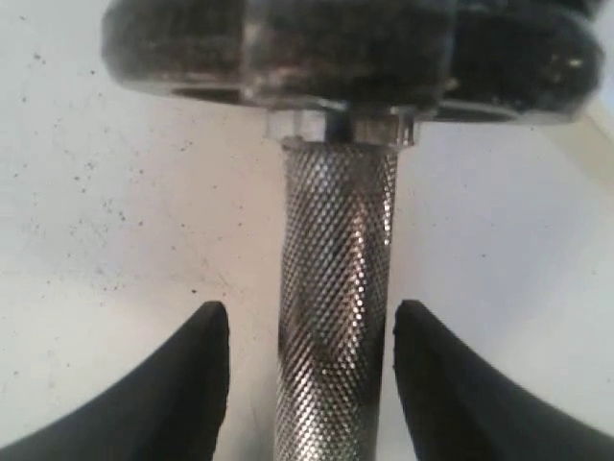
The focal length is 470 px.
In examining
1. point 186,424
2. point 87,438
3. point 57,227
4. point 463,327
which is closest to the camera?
point 87,438

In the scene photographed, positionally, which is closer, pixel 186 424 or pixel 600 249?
pixel 186 424

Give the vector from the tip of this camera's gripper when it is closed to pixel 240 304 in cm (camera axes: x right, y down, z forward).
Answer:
(-2.3, 0.0, 3.8)

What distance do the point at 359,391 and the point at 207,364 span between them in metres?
0.03

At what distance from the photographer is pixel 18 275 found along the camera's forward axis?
0.455 ft

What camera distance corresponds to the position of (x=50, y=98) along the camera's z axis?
0.443 feet

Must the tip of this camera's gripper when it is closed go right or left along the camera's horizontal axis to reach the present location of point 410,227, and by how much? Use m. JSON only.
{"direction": "right", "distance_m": 0.036}

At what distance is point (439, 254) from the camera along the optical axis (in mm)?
175

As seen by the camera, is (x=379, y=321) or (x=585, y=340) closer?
(x=379, y=321)

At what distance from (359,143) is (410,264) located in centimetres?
9.1

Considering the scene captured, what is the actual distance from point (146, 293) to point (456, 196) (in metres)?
0.11

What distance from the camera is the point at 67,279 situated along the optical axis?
0.14m

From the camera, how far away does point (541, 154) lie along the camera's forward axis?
0.18m

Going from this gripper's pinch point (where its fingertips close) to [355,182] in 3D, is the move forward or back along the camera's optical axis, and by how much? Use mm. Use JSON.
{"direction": "back", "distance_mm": 26}

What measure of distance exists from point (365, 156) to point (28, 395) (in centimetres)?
12.7

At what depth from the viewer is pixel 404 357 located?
108 mm

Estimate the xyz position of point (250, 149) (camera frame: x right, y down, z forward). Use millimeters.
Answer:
(-17, -19, 151)

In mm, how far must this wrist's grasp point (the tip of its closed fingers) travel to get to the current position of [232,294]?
45

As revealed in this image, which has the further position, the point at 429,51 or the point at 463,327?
the point at 463,327

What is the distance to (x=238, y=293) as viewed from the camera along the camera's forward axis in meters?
0.16

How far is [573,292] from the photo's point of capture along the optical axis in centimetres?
19.6

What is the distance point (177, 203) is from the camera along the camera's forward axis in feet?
0.48

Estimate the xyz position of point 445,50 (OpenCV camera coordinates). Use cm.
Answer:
(2.2, -2.5, 7.4)

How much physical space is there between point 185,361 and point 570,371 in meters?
0.18

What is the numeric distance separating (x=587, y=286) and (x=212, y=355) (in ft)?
0.55

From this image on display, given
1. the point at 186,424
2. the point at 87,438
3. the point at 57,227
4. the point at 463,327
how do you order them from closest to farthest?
1. the point at 87,438
2. the point at 186,424
3. the point at 57,227
4. the point at 463,327

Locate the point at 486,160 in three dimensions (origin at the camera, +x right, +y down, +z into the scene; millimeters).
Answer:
(67, -18, 174)
